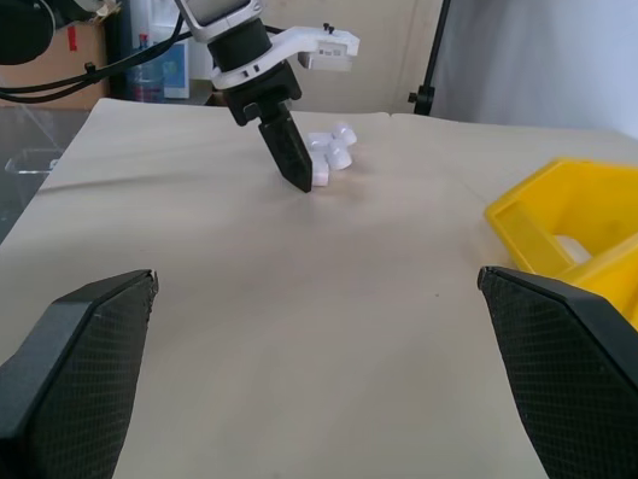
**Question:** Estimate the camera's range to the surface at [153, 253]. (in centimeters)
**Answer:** 32.4 cm, roughly.

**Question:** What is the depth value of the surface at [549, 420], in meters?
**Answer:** 0.077 m from the camera.

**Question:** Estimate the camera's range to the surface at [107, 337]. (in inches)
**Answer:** Somewhere near 2.9 in.

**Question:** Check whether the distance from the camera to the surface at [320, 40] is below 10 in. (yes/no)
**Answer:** no

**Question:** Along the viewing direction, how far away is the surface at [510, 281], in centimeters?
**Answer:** 9.2 cm or so.

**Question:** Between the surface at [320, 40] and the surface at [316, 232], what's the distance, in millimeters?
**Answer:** Somewhere around 149 mm.

